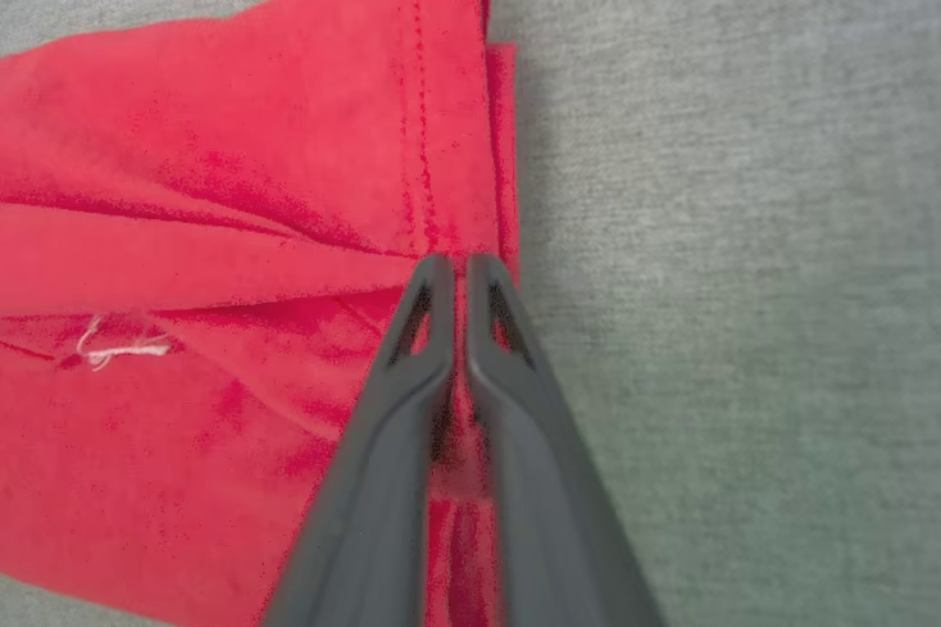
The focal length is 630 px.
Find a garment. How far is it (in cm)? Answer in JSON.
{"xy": [21, 272], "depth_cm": 16.1}
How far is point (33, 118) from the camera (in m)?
0.171
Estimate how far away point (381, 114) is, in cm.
12.6
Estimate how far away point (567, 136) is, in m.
0.126
